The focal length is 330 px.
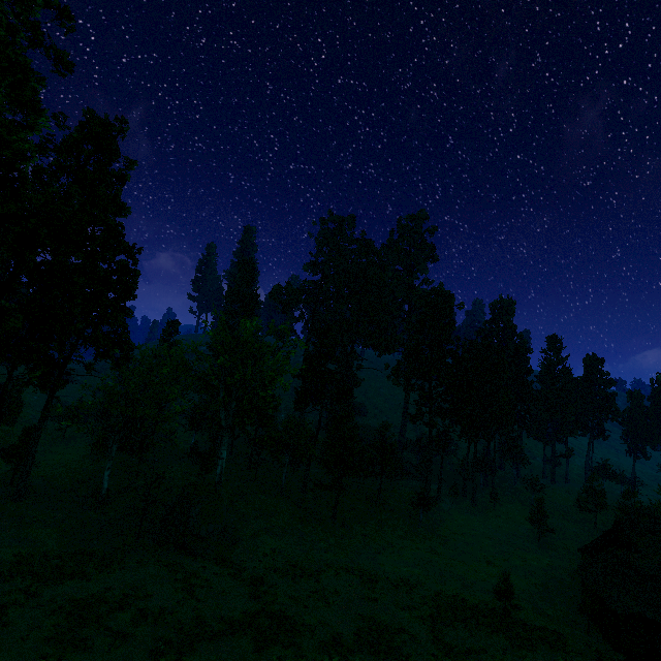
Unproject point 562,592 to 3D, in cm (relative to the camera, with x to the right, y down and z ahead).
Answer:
(2388, 2696, 3403)

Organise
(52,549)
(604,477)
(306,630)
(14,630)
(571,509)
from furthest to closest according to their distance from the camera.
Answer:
(604,477), (571,509), (52,549), (306,630), (14,630)

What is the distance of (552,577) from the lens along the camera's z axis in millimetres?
36219

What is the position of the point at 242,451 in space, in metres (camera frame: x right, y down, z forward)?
(-17.72, 24.35, 66.31)

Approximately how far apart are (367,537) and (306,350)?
1411 inches

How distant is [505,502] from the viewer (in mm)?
61750

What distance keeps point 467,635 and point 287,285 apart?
58320mm

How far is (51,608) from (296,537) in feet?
72.8

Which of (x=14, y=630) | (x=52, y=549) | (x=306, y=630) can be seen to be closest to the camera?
(x=14, y=630)

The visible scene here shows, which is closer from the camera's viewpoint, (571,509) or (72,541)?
(72,541)

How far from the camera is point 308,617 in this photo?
2416 cm

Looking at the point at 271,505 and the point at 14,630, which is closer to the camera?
the point at 14,630

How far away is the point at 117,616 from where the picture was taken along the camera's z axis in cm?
2058

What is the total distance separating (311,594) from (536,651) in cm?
1707

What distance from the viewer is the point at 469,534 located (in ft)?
151

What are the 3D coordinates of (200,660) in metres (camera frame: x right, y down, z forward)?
(-7.22, 18.39, 18.42)

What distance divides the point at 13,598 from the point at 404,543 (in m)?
36.2

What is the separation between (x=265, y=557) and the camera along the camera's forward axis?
105ft

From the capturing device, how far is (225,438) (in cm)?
3959

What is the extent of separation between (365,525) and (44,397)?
261ft

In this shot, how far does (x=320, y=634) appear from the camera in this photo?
22594 mm

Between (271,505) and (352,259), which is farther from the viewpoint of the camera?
(352,259)

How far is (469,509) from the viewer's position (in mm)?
56656
